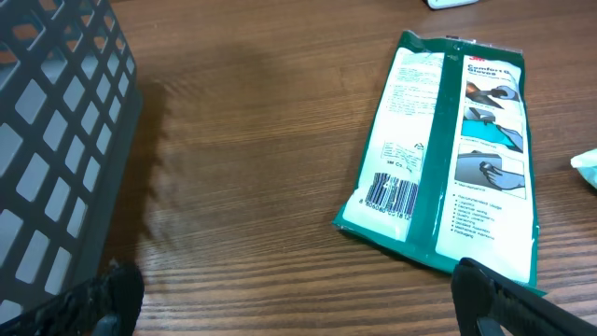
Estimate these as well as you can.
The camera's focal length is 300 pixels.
From the gripper's perspective, how far above or below its aim is the basket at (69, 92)?
(A) 28 millimeters down (B) 28 millimeters up
B
Distance the end effector must still advance to draw even with the large green packet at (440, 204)?
(A) 189 millimeters (B) 121 millimeters
B
How far is the basket displaced sideways from the gripper fingers?
(A) 159 millimeters right (B) 159 millimeters left
B
What's the horizontal offset of the large green packet from the tool tip in this view?
(A) 106 millimeters right (B) 106 millimeters left
A
remaining TCP advance to the basket?
(A) 137 millimeters (B) 270 millimeters
A
